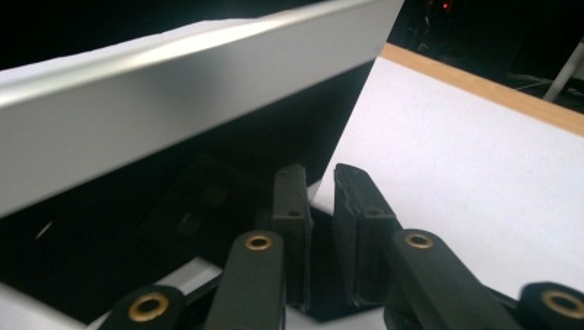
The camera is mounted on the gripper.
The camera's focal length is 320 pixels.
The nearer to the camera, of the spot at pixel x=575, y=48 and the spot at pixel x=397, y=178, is the spot at pixel x=397, y=178.
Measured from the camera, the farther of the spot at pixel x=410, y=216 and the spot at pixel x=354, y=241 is the spot at pixel x=410, y=216.
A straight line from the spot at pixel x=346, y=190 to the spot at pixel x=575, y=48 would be 173.7 cm long.
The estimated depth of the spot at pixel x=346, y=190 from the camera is 9.0 cm.
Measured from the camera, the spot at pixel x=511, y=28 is 133.4 cm away.
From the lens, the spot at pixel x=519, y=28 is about 131.6 cm away.
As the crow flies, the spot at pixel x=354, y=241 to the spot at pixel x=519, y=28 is 165.3 cm.
